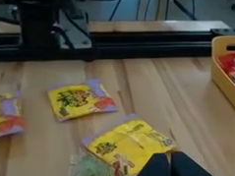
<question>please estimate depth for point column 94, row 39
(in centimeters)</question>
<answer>I'd say 56.8 centimeters.</answer>
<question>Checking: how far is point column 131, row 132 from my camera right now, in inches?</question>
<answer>Maybe 14.4 inches.</answer>
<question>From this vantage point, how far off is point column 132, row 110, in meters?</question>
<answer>Its depth is about 0.417 meters.</answer>
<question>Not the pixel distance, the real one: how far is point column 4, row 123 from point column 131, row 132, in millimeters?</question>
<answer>roughly 140 millimeters</answer>
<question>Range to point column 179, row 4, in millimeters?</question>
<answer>I'd say 3579 millimeters.</answer>
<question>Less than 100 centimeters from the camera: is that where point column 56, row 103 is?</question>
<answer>yes</answer>
